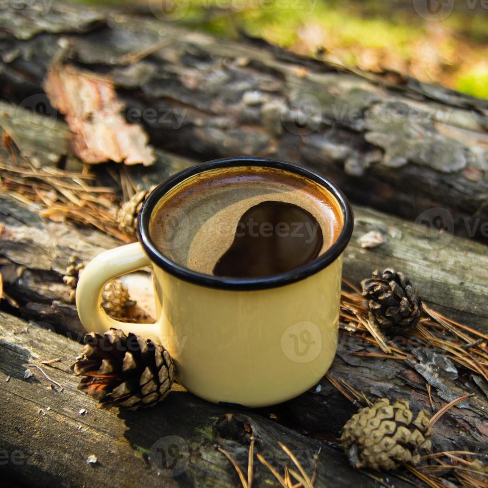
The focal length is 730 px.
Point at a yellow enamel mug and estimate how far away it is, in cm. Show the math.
Pixel: (232, 311)
Edge pixels: (81, 276), (335, 333)
Apparent size = sqrt((335 - 81)^2 + (333 - 276)^2) = 260 px
True size: about 10.2 cm
Depth = focal length * true size / apparent size = 730 * 10.2 / 260 = 28.6 cm
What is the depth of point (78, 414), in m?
0.300
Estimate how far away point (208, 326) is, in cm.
27.5
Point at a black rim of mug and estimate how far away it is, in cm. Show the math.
Pixel: (244, 282)
Edge pixels: (137, 227), (352, 227)
Apparent size = 352 - 137 = 215 px
True size: about 8.1 cm
Depth = focal length * true size / apparent size = 730 * 8.1 / 215 = 27.5 cm
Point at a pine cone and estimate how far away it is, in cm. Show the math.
Pixel: (124, 370)
Edge pixels: (76, 360), (172, 380)
Apparent size = sqrt((172 - 76)^2 + (380 - 360)^2) = 98 px
True size: about 3.9 cm
Depth = focal length * true size / apparent size = 730 * 3.9 / 98 = 29.1 cm
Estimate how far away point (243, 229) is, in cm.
30.8
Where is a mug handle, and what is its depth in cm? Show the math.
Pixel: (96, 286)
Edge pixels: (109, 329), (111, 249)
Apparent size = sqrt((111 - 109)^2 + (329 - 249)^2) = 80 px
True size: about 3.2 cm
Depth = focal length * true size / apparent size = 730 * 3.2 / 80 = 29.2 cm
